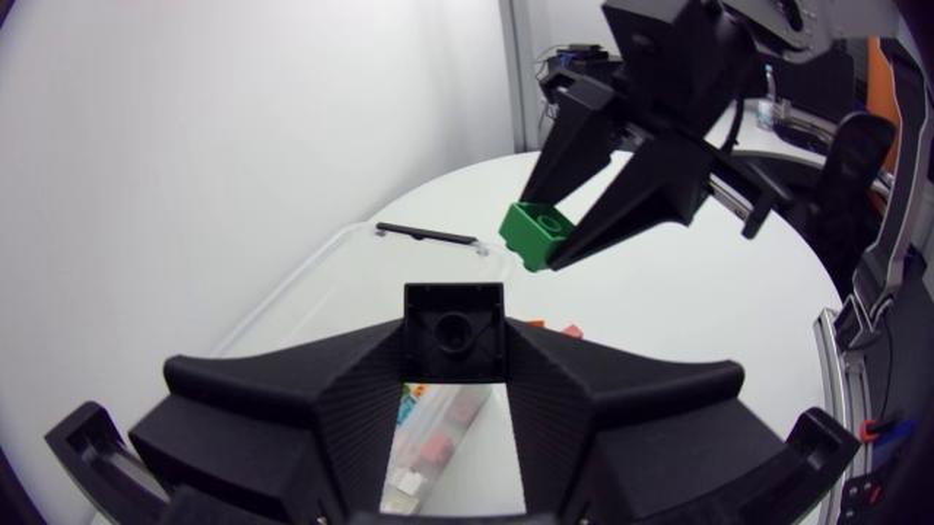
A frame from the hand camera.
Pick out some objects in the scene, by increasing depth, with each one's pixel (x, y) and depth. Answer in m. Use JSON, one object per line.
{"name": "red toy block", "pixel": [438, 448], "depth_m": 0.236}
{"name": "clear plastic box", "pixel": [358, 280], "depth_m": 0.346}

